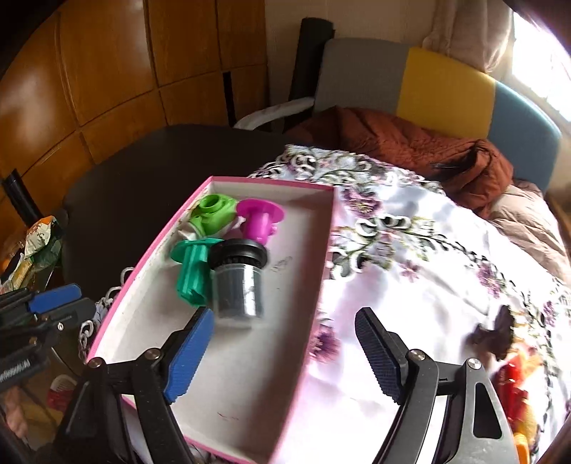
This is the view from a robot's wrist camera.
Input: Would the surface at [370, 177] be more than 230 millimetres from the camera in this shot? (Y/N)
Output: Y
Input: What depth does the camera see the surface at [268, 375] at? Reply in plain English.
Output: The camera's distance to the surface at [268, 375] comes out to 156 millimetres.
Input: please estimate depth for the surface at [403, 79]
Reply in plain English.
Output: Seen from the camera, the surface at [403, 79] lies at a depth of 550 millimetres.
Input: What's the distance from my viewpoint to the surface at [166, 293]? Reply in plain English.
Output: The camera sees the surface at [166, 293] at a depth of 209 millimetres.
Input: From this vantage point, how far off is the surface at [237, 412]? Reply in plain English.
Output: The surface at [237, 412] is at a depth of 135 millimetres.
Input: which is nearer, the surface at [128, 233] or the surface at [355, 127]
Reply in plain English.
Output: Depth-wise, of the surface at [128, 233] and the surface at [355, 127], the nearer is the surface at [128, 233].
